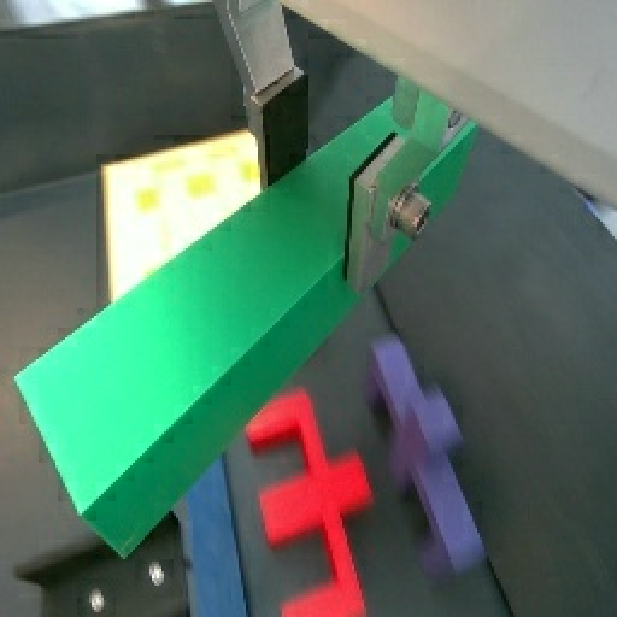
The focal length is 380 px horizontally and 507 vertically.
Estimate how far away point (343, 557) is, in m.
0.326
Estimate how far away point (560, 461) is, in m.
0.322
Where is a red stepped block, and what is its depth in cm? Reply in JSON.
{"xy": [312, 502], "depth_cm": 34.5}
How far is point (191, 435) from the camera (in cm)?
11.3
